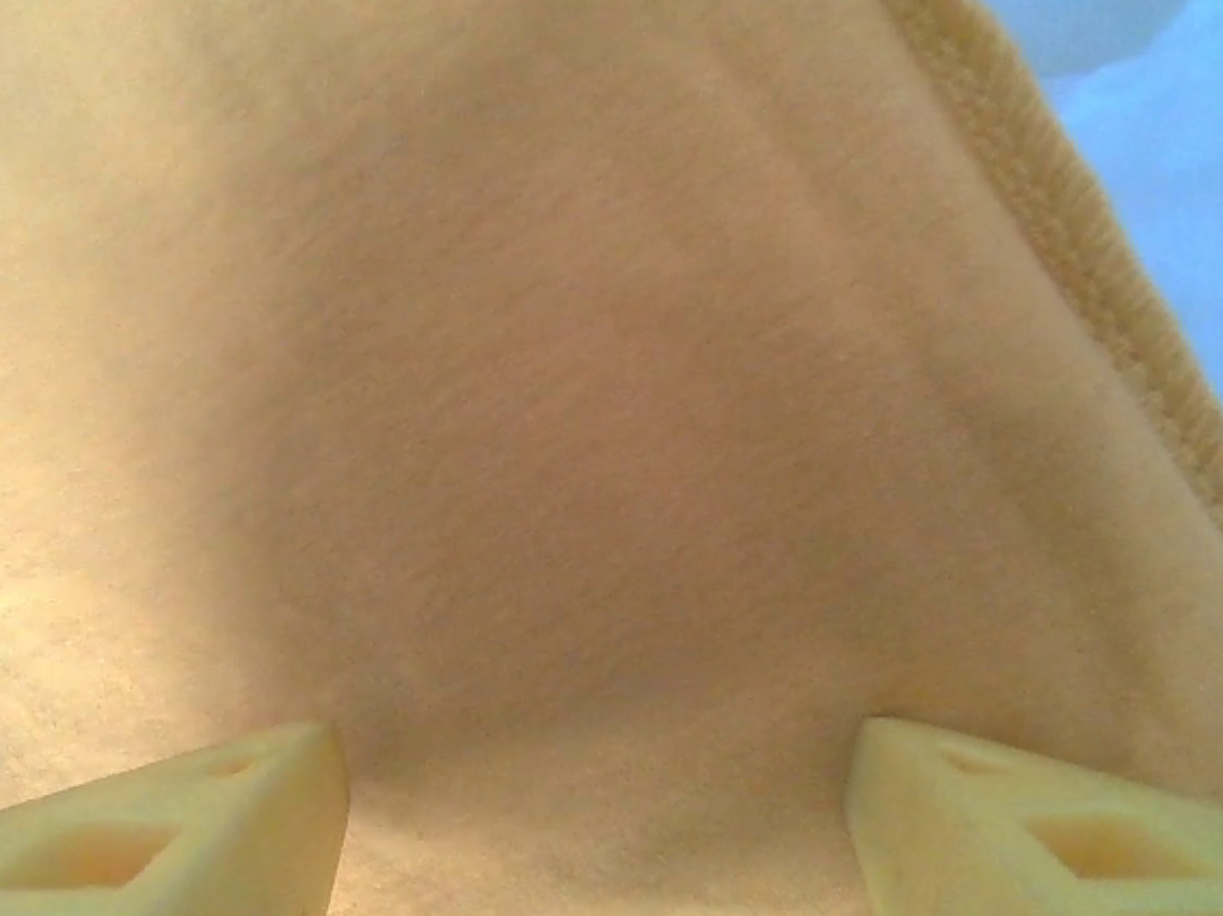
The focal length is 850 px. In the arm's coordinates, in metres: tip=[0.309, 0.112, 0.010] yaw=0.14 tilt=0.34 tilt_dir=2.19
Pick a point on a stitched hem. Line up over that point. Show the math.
Stitched hem: at (971, 59)
Spot straight below the gripper: (609, 747)
Offset right in the image ≈ 0.035 m
Offset up in the image ≈ 0.073 m
Image right, in the arm's axes = (cos(yaw), sin(yaw)) = (cos(0.14), sin(0.14)) = (0.990, 0.140)
Image up, in the arm's axes = (-sin(yaw), cos(yaw)) = (-0.140, 0.990)
Move = offset right * image right + offset up * image up = 0.035 * (0.990, 0.140) + 0.073 * (-0.140, 0.990) = (0.024, 0.077) m
Goal = tip + move = (0.309, 0.112) + (0.024, 0.077) = (0.333, 0.189) m
Distance to move = sqrt(0.024^2 + 0.077^2) = 0.081 m
Already lined up (within 0.02 m)? 0.081 >= 0.02, so no
